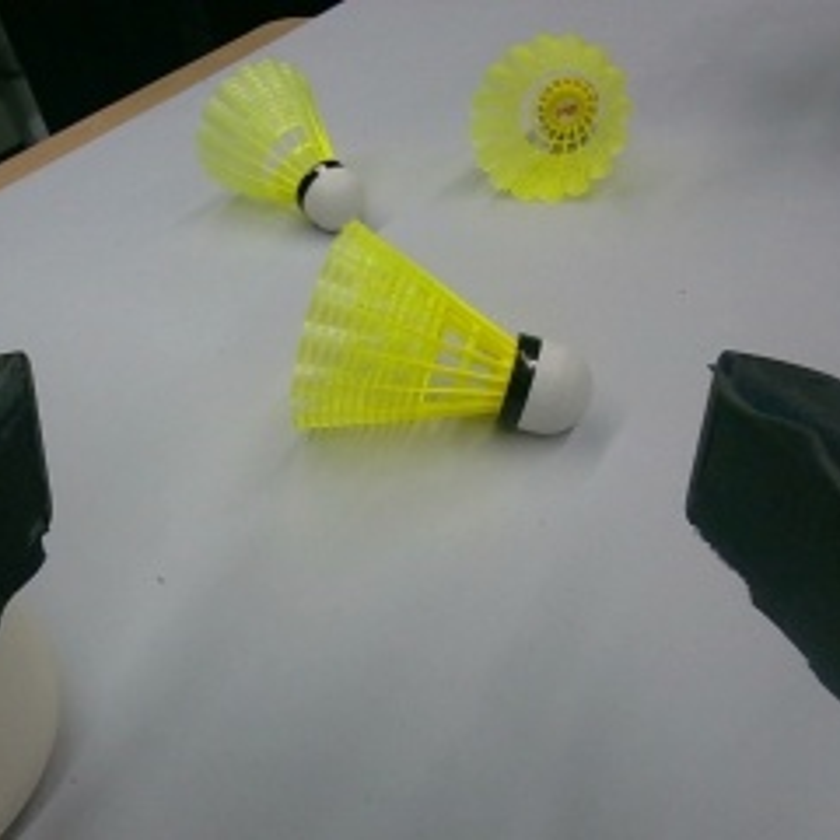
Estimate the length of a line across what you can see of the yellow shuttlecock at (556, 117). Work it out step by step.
Physical size ≈ 6.3 cm
Endpoints: (474, 117), (628, 117)
Size in pixels = 628 - 474 = 154 px
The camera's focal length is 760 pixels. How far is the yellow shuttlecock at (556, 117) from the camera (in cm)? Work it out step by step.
Distance from the camera = focal length * physical size / size in pixels = 760 * 6.3 / 154 = 31.1 cm
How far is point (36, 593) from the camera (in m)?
0.21
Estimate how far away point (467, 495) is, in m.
0.21
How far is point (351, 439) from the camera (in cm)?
23.6
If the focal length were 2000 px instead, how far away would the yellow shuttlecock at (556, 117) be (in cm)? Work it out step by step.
Distance from the camera = focal length * physical size / size in pixels = 2000 * 6.3 / 154 = 81.8 cm
